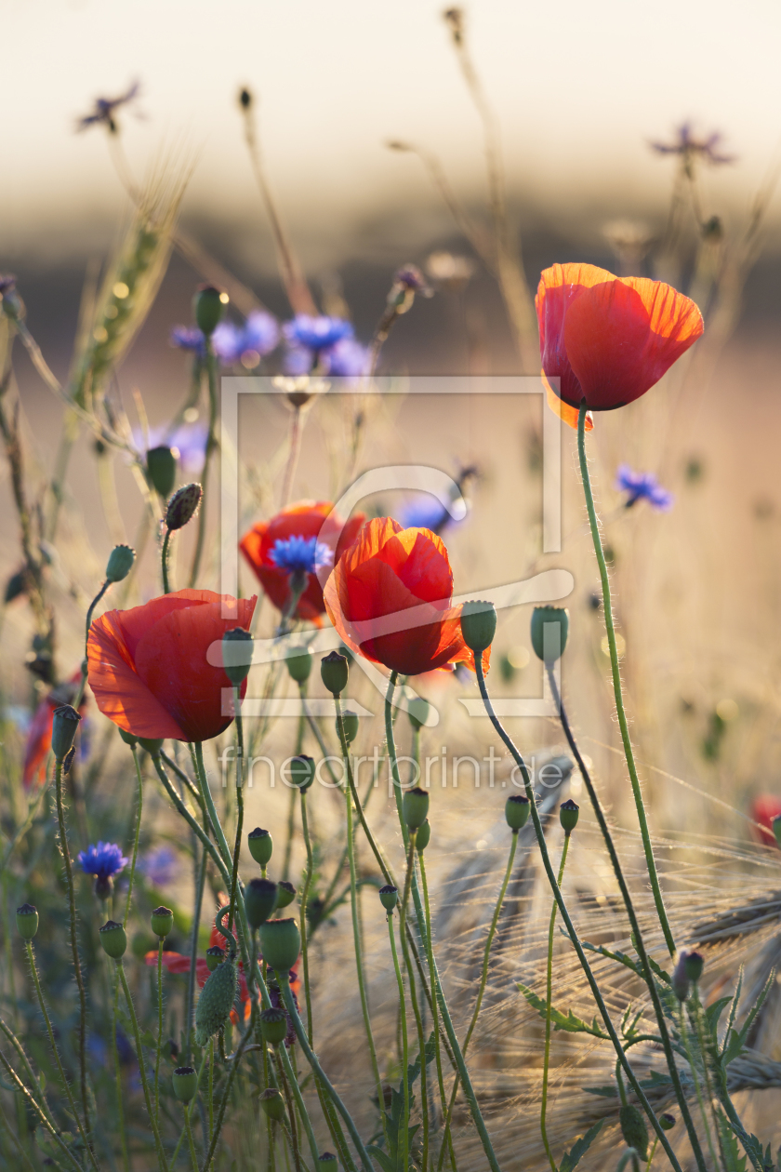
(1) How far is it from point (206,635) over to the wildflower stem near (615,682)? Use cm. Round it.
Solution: Approximately 15 cm
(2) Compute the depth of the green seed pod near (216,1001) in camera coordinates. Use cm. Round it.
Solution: Approximately 54 cm
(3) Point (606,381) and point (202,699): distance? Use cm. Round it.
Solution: Approximately 20 cm
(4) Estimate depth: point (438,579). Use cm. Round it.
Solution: Approximately 58 cm
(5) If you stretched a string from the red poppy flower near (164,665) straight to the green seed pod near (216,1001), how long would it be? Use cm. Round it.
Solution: Approximately 12 cm
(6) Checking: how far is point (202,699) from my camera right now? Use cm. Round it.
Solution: Approximately 57 cm
